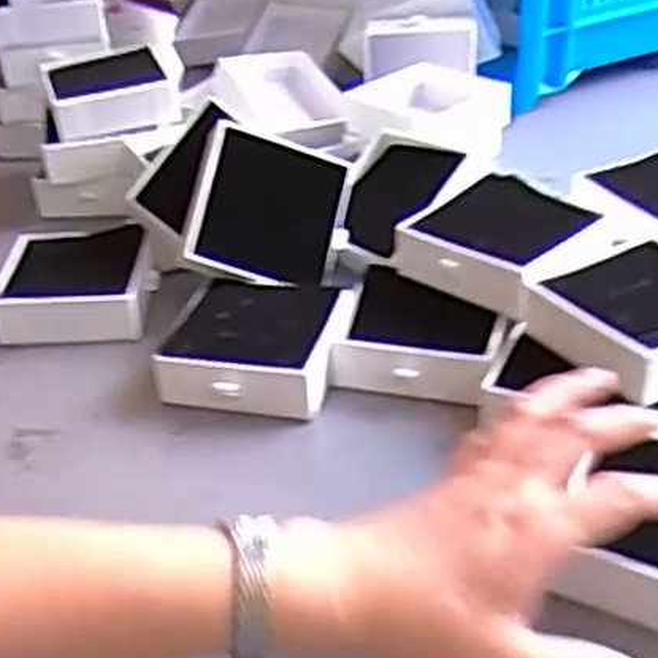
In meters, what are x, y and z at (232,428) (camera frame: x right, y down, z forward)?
(-0.053, 0.055, 0.556)

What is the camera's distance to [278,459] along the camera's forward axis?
21.35 inches

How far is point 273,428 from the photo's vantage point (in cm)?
55.0

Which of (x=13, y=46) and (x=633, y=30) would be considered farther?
(x=633, y=30)

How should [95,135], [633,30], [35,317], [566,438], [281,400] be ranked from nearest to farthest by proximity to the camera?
1. [566,438]
2. [281,400]
3. [35,317]
4. [95,135]
5. [633,30]

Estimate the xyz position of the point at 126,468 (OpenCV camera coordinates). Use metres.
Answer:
(-0.110, 0.075, 0.546)

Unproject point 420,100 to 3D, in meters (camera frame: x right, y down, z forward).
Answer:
(0.075, -0.189, 0.854)

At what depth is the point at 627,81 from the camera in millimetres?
974

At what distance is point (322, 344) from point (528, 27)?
17.92 inches

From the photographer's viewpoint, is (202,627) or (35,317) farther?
(35,317)

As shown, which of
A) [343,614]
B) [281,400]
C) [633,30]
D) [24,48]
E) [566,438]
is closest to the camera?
[343,614]

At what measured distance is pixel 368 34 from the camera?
34.51 inches

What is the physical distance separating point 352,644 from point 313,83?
0.634 m

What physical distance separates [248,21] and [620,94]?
1.253ft

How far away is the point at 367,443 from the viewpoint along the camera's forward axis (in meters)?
0.537

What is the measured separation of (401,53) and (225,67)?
0.150 m

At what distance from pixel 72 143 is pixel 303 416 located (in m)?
0.318

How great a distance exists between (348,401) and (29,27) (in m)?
0.466

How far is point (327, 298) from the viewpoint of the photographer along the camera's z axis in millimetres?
594

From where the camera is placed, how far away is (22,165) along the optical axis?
0.896 metres

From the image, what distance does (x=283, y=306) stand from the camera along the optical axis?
58.7 cm

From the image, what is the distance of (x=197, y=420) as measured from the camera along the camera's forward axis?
56.3cm

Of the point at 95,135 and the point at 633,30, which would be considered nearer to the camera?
the point at 95,135
